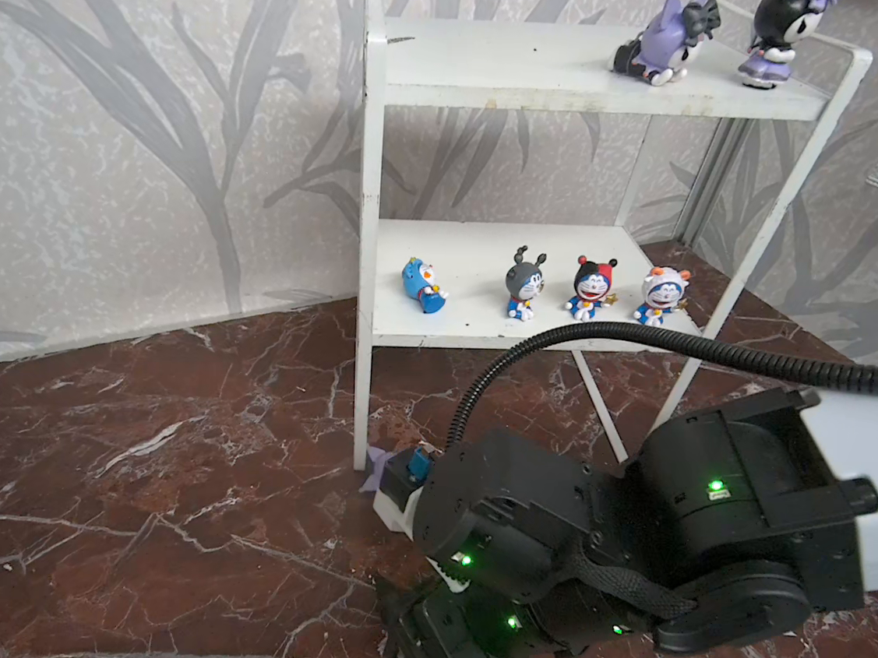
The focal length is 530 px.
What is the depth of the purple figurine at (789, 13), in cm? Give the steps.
Physical span ≈ 3.3 cm
Endpoints: (761, 0), (816, 26)
Span in the image = sqrt((816 - 761)^2 + (26 - 0)^2) = 61 px
Distance = focal length * physical span / span in the image = 530 * 3.3 / 61 = 28.7 cm
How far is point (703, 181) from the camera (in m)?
0.904
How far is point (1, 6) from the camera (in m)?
0.480
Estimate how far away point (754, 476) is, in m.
0.206
